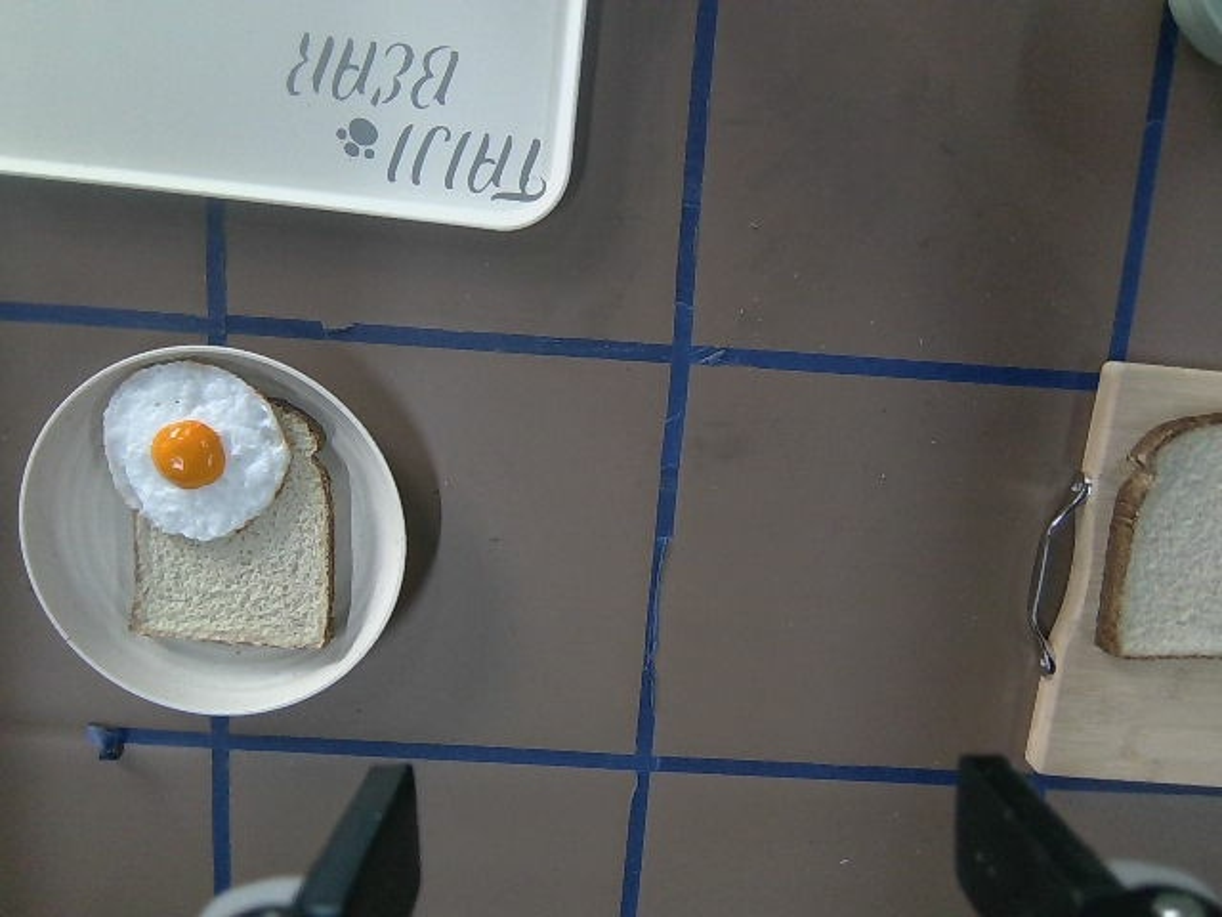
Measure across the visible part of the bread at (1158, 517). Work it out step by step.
Real span ≈ 12.8 cm
Edges: (1158, 426), (1158, 656)
Span in pixels = 656 - 426 = 230 px
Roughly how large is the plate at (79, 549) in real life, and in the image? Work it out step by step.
Real span ≈ 19.9 cm
Edges: (20, 531), (405, 531)
Span in pixels = 405 - 20 = 385 px
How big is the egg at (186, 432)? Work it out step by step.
Real span ≈ 9.2 cm
Edges: (153, 366), (235, 530)
Span in pixels = √((235 - 153)² + (530 - 366)²) = 183 px
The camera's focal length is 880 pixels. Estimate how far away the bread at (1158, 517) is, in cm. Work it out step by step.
Distance from the camera = focal length · real span / span in pixels = 880 · 12.8 / 230 = 49.0 cm
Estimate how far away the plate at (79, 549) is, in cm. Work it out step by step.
Distance from the camera = focal length · real span / span in pixels = 880 · 19.9 / 385 = 45.5 cm
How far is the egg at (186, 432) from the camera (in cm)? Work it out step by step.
Distance from the camera = focal length · real span / span in pixels = 880 · 9.2 / 183 = 44.2 cm
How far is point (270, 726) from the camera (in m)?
0.507
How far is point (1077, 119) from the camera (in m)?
0.455
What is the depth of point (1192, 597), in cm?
47.9
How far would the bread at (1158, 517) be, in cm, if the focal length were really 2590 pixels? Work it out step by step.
Distance from the camera = focal length · real span / span in pixels = 2590 · 12.8 / 230 = 144.1 cm
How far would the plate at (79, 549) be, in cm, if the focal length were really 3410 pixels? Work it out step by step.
Distance from the camera = focal length · real span / span in pixels = 3410 · 19.9 / 385 = 176.3 cm
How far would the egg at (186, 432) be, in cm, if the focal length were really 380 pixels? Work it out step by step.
Distance from the camera = focal length · real span / span in pixels = 380 · 9.2 / 183 = 19.1 cm
